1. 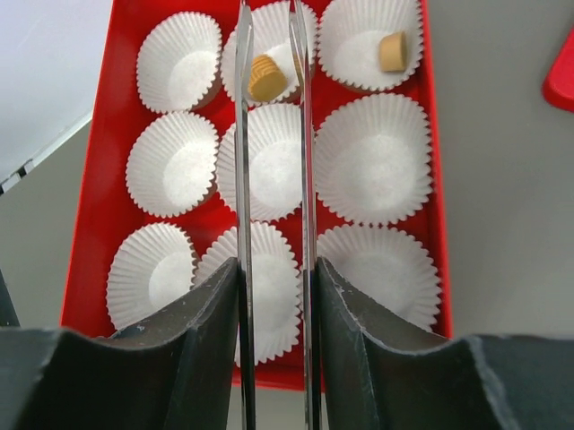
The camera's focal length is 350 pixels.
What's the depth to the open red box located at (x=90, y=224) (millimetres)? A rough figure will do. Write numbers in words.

two hundred nine millimetres

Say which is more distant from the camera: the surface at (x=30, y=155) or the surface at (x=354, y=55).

the surface at (x=30, y=155)

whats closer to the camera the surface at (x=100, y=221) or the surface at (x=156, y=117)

the surface at (x=100, y=221)

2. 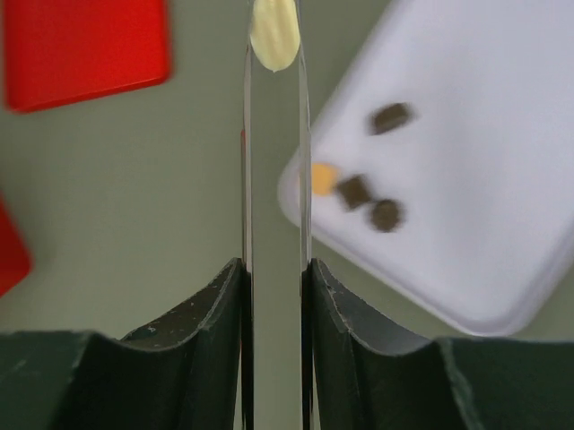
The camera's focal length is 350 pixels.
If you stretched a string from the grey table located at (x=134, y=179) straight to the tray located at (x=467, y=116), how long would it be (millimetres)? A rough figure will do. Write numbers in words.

three hundred sixteen millimetres

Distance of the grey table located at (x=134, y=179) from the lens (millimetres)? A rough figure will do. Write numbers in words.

three hundred fifty-six millimetres

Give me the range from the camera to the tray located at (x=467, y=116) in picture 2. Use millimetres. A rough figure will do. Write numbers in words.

two hundred ninety-two millimetres

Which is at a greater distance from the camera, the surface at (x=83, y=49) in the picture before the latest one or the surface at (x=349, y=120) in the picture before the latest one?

the surface at (x=83, y=49) in the picture before the latest one

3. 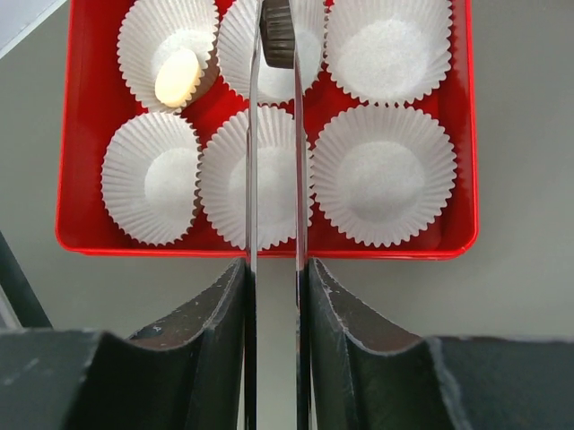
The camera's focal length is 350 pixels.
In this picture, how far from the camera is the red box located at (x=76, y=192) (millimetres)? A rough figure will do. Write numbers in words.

one hundred eighty-six millimetres

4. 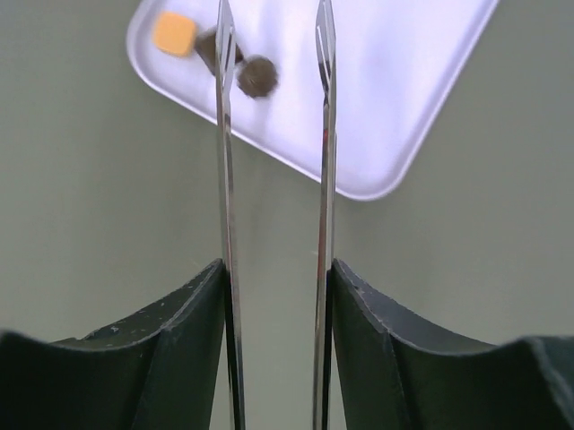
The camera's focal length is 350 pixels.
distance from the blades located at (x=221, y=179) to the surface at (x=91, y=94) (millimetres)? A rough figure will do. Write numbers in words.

one hundred twelve millimetres

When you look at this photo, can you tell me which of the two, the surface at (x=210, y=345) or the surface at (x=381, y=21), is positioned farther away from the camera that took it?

the surface at (x=381, y=21)

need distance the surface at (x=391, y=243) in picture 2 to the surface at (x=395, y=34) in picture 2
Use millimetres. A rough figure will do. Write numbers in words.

one hundred eighty-four millimetres

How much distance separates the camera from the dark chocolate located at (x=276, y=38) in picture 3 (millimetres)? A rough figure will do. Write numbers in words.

one hundred fifty-two millimetres

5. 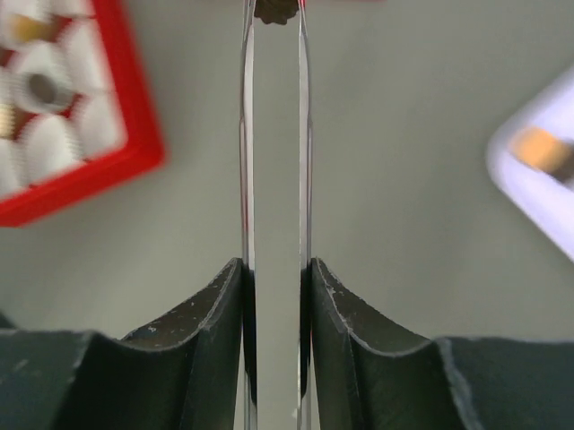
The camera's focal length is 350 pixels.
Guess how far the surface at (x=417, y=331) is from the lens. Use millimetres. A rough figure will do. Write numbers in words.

two hundred eighty-four millimetres

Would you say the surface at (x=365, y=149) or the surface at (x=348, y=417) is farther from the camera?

the surface at (x=365, y=149)

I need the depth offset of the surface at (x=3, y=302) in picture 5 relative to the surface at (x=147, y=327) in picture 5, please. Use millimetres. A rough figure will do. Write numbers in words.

two hundred ninety-six millimetres

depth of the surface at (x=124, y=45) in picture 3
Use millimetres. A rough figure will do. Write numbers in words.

two hundred fourteen millimetres

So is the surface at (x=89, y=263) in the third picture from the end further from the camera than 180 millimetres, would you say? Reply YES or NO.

YES

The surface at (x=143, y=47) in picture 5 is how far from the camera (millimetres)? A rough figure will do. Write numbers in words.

three hundred fifty-seven millimetres

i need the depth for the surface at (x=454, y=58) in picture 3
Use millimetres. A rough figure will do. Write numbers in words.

one hundred seventy-one millimetres

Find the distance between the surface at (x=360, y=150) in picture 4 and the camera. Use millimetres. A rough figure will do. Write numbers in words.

two hundred seventy-two millimetres

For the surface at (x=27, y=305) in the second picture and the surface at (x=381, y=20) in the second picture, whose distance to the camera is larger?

the surface at (x=27, y=305) in the second picture

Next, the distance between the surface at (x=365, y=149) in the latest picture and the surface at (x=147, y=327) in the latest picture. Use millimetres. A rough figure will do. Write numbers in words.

two hundred sixty millimetres

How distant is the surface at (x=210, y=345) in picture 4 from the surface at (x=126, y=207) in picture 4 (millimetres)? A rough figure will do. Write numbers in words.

one hundred eighty-five millimetres

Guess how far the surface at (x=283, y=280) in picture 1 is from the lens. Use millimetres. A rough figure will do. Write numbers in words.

two hundred twenty millimetres

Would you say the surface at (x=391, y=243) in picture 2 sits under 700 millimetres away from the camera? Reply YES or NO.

YES

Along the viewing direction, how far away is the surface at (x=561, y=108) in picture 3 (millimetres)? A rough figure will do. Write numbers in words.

one hundred ninety-six millimetres

